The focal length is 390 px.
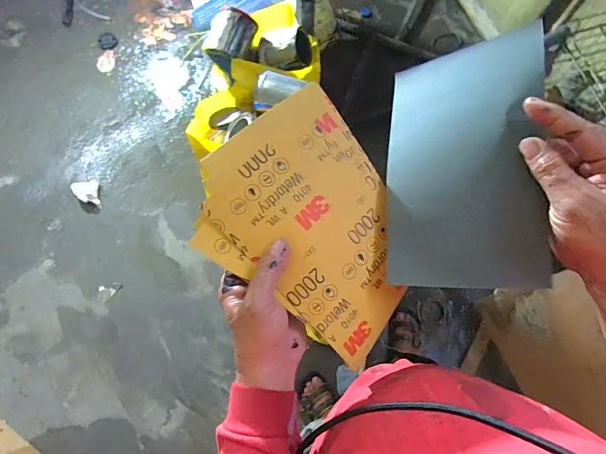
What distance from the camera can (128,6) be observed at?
5.688 ft

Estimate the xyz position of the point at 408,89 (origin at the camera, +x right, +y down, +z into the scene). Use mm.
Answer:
(110, -143, 403)

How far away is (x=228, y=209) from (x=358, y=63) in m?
1.278

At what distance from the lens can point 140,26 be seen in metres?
1.718

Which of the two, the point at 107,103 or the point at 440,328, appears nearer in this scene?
the point at 440,328

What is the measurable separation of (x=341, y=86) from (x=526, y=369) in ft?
3.831

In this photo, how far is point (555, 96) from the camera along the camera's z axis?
3.668ft

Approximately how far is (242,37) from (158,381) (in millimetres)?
1094

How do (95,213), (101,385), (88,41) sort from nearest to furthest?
1. (101,385)
2. (95,213)
3. (88,41)

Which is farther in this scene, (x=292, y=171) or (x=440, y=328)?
(x=440, y=328)

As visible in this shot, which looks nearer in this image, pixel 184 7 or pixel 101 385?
pixel 101 385

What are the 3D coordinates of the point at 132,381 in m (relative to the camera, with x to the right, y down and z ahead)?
(-0.568, 0.516, 1.284)

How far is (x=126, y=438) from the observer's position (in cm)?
123.7

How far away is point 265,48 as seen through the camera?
0.955m

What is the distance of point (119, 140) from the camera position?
1.558 meters

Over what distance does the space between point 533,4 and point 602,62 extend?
42.3cm

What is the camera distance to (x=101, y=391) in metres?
1.269

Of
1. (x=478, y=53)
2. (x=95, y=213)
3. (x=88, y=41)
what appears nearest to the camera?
(x=478, y=53)

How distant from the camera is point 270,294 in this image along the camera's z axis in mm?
350

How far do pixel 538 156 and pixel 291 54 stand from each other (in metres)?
0.743

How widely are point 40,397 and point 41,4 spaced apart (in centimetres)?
165.2

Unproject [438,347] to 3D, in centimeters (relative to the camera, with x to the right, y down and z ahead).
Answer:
(47.0, 41.9, 134.8)

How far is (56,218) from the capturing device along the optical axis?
1.428 meters
